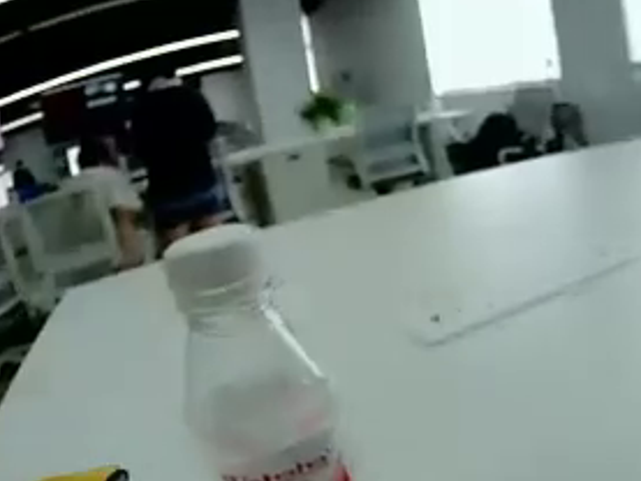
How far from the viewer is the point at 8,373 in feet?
7.719

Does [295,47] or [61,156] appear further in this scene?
[295,47]

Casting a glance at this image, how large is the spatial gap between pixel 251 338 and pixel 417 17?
4.756 m

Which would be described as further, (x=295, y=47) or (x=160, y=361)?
(x=295, y=47)

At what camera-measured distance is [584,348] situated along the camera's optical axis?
1.097ft

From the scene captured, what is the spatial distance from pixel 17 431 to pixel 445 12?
432.9cm

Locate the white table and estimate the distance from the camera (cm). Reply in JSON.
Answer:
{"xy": [533, 412], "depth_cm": 28.5}

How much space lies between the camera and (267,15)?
5.294 m

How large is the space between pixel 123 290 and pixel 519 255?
63.1cm

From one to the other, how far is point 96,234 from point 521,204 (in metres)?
2.140

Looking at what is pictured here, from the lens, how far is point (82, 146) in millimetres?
2536

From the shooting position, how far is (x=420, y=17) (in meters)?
4.259

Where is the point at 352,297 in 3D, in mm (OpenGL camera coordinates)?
(36, -63, -544)

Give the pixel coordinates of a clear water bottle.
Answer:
(276, 428)

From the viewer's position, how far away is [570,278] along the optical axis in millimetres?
457

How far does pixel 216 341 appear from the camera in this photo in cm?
14.9

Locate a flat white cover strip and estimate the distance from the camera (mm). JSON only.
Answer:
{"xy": [519, 301], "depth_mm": 439}

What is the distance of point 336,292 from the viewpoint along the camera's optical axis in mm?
568

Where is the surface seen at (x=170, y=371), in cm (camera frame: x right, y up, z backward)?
(-15.5, -12.9, -46.9)

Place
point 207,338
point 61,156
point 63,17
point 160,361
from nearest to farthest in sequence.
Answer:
point 207,338 < point 160,361 < point 61,156 < point 63,17
